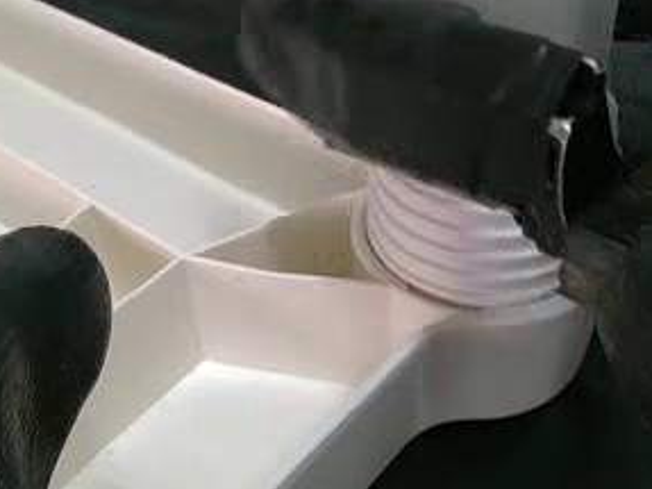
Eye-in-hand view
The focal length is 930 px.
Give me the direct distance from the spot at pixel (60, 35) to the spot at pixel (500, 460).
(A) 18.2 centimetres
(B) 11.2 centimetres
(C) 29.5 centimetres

A

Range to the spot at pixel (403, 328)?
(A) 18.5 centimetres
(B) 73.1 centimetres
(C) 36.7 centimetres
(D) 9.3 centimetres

A

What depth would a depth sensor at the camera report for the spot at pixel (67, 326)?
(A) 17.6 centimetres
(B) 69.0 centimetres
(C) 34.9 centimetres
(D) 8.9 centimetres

D

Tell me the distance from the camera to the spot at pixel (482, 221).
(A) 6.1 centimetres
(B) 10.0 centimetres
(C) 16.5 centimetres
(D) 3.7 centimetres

C

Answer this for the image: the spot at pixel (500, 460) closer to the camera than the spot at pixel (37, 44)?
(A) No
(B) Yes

B

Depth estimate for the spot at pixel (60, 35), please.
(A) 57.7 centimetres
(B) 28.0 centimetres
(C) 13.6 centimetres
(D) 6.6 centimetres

B

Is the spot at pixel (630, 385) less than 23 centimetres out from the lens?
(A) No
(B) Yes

B

